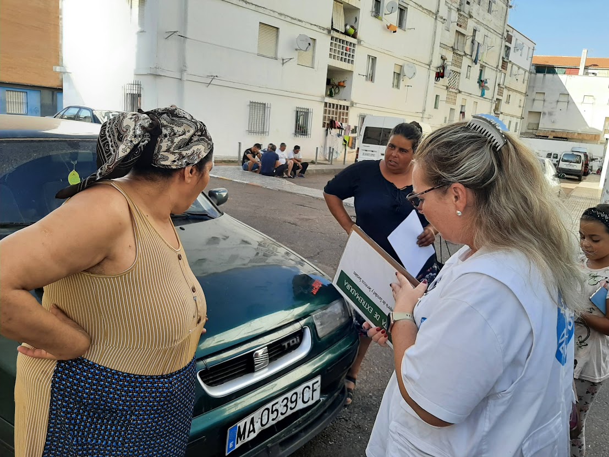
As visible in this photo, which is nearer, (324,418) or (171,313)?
(171,313)

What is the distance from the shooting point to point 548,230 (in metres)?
1.17

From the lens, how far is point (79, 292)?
124 centimetres

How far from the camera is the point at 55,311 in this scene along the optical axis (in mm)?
1264

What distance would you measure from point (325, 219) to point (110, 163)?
7.30 metres

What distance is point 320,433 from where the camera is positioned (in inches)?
101

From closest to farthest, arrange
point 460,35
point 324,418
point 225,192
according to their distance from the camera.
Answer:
point 324,418 < point 225,192 < point 460,35

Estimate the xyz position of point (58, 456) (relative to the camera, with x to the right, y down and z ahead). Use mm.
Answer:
(-762, 704, 1307)

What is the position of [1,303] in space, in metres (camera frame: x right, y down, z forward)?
(-0.76, 0.19, 1.06)

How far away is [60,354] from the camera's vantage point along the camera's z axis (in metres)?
1.22

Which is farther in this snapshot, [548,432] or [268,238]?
[268,238]

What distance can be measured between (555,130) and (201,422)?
49.9 m

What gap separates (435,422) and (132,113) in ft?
4.05

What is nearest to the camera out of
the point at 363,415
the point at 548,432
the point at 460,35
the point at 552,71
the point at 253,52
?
the point at 548,432

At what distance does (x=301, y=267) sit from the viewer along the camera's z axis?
2.72m

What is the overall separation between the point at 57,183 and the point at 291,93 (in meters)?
18.2

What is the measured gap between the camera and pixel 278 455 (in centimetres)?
196

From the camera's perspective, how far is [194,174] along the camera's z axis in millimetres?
1424

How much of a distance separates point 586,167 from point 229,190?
26295 mm

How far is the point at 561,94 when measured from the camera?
4212cm

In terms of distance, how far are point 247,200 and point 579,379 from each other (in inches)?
322

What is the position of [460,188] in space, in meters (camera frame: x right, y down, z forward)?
(0.44, -0.11, 1.19)

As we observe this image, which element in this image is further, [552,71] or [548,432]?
[552,71]
